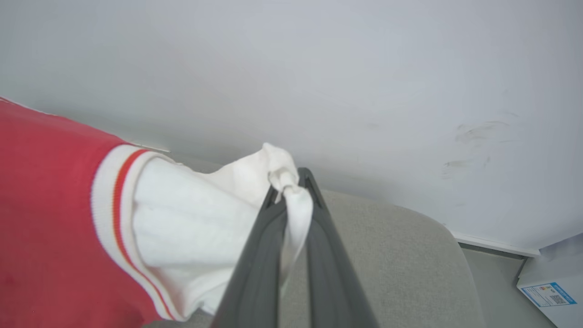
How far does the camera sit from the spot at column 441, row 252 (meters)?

Around 0.383 meters

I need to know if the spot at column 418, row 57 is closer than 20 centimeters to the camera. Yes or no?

No

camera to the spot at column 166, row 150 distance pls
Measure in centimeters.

Around 58.6 centimeters

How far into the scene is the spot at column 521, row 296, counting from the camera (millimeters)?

Around 579 millimeters

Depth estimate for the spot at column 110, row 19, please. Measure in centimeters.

Around 36.0 centimeters

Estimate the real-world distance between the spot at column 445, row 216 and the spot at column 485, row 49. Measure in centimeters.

Around 49.5 centimeters

